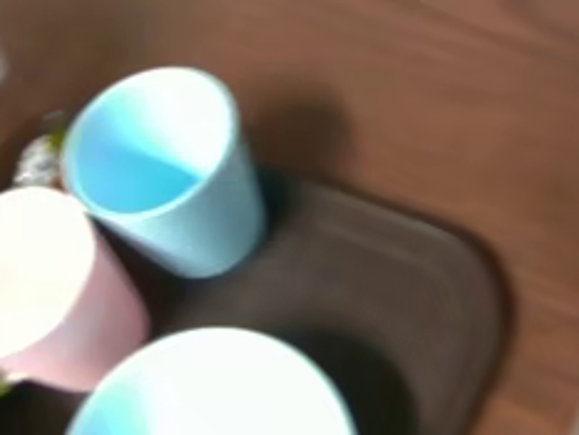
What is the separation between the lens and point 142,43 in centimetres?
49.9

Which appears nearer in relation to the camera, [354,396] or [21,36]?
[354,396]

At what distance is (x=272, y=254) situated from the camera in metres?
0.40

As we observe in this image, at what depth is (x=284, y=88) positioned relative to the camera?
45.2 centimetres

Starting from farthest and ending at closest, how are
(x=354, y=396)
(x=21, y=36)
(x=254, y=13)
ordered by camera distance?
1. (x=21, y=36)
2. (x=254, y=13)
3. (x=354, y=396)

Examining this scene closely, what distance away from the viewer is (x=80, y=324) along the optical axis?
324mm

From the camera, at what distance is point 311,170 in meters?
0.42

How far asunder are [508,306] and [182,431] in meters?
0.15

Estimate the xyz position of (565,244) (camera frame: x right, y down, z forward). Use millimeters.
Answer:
(122, 12, 365)

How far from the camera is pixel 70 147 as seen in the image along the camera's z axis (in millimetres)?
349

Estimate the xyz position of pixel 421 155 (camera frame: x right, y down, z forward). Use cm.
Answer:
(6.5, -3.1, 40.6)

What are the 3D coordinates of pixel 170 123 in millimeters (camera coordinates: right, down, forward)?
(-56, -44, 372)

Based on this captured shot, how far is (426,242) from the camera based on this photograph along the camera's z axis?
37.5 cm

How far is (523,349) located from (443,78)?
0.15 metres

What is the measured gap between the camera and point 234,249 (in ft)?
1.26

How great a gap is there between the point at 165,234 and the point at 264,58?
163 mm

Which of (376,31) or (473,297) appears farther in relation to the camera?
(376,31)

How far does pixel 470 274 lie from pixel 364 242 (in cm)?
5.3

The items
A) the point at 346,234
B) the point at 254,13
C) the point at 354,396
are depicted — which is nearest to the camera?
the point at 354,396

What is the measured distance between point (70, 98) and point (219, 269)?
6.80 inches

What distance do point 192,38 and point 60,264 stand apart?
0.21 m

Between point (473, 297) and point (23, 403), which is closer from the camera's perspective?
point (473, 297)

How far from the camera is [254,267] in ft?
1.30
